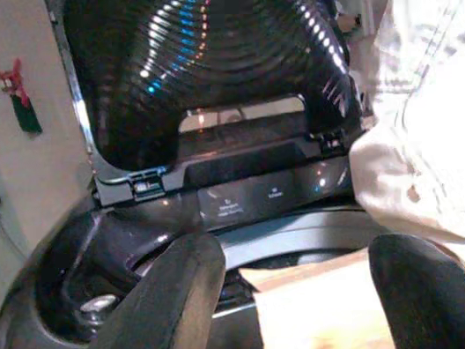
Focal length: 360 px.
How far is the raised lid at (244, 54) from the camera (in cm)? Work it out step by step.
Physical size ≈ 38.5 cm
Edges: (81, 90), (336, 35)
Size in the image = √((336 - 81)² + (90 - 35)²) = 261 px
Depth = focal length × physical size / size in the image = 360 × 38.5 / 261 = 53.1 cm
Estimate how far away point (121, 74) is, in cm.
48.1
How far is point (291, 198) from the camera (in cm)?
65.0
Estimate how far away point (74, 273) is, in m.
0.353
